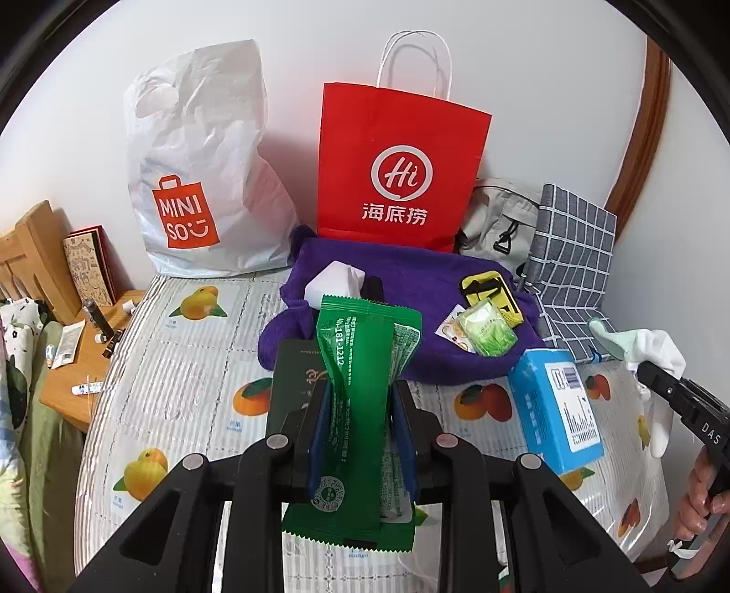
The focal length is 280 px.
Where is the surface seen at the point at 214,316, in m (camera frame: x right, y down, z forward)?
(-0.194, 0.000, 0.337)

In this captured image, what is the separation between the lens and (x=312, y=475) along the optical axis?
2.67 inches

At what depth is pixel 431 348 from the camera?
349mm

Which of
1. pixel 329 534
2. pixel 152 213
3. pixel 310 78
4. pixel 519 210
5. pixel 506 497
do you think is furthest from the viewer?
pixel 519 210

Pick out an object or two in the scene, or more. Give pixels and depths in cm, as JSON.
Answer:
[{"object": "red paper bag", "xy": [399, 169], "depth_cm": 34.1}, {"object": "white plastic bag", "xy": [201, 183], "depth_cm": 24.6}, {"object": "green packet", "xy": [361, 388], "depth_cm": 11.9}]

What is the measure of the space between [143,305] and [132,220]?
29.5 centimetres

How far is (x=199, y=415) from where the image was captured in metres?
0.251

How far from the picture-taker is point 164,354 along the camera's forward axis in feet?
0.950

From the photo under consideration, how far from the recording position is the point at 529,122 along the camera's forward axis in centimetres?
36.7

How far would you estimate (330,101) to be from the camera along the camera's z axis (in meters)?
0.268

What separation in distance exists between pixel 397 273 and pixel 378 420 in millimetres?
344

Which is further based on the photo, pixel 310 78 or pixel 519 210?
pixel 519 210

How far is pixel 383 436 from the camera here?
110 millimetres

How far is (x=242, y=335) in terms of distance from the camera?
32.7cm

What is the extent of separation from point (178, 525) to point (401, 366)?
110 millimetres

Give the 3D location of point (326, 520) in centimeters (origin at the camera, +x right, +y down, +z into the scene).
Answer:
(-1.4, 8.2, 9.1)

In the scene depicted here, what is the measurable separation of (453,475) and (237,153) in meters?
0.321

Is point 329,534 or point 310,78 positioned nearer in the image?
point 329,534
